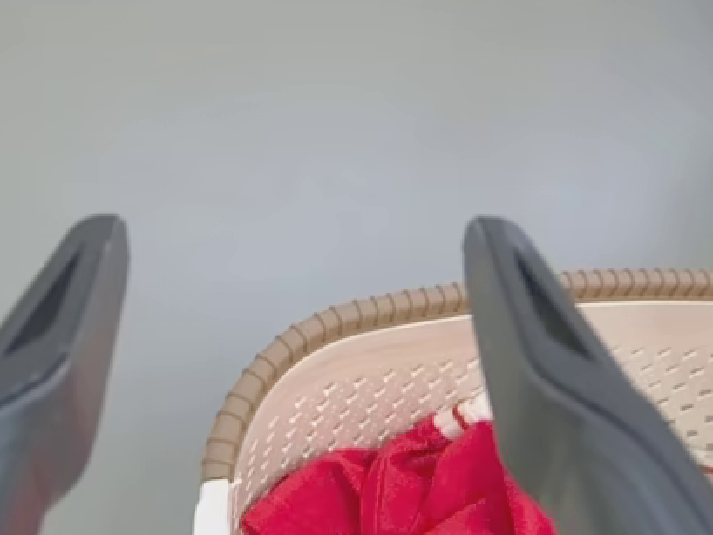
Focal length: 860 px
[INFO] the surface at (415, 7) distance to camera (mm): 545
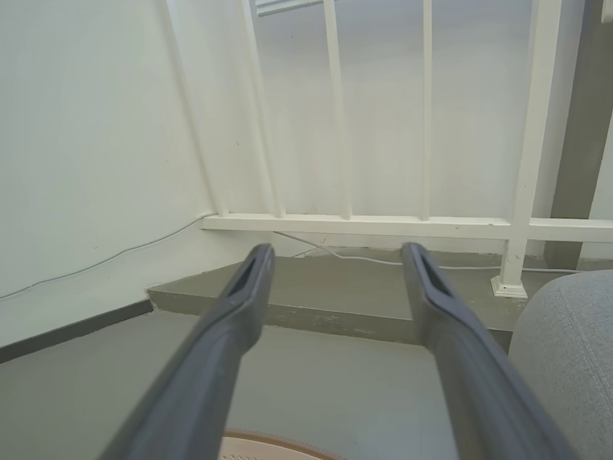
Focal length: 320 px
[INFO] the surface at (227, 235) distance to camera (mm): 1007
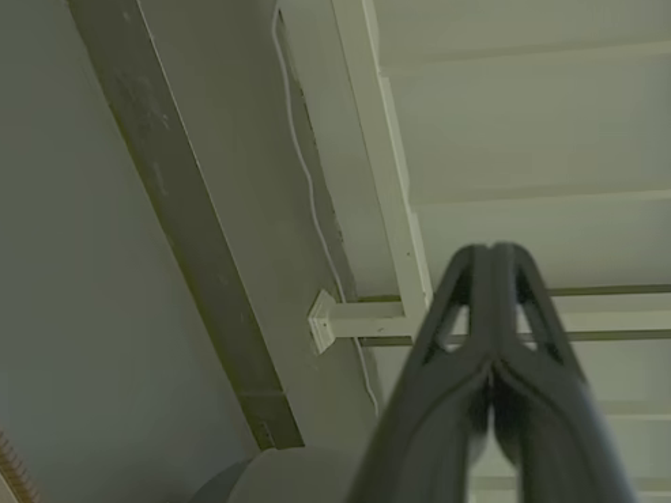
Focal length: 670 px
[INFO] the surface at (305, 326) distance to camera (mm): 975
